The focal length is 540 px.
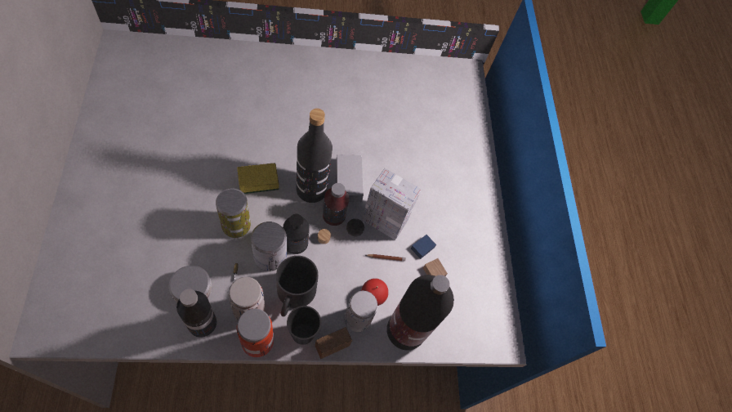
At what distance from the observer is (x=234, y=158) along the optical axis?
133.7cm

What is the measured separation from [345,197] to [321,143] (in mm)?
146

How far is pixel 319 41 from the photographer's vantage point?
59.90 inches

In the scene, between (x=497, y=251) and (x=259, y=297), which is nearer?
(x=259, y=297)

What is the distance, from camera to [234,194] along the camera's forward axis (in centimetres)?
115.7

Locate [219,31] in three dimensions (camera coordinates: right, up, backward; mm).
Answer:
(-403, 479, -1484)

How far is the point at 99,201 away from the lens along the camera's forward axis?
4.074 feet

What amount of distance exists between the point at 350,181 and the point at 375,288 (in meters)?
0.28

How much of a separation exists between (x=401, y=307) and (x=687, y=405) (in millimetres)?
1453

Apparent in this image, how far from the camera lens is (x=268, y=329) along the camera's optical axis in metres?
1.02

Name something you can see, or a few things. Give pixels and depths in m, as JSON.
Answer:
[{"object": "block", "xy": [435, 268], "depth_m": 1.242}, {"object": "cup", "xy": [303, 324], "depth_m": 1.166}, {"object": "bottle", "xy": [420, 311], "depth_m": 0.962}]

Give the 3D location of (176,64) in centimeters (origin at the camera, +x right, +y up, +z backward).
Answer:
(-50.6, 37.7, -144.8)

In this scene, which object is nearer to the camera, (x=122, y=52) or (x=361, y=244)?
(x=361, y=244)

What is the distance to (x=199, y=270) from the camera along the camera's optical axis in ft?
3.81

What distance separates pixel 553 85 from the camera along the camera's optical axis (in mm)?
2510

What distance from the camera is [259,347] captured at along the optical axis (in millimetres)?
1045

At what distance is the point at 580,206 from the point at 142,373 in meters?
1.75

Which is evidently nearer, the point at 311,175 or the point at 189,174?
the point at 311,175
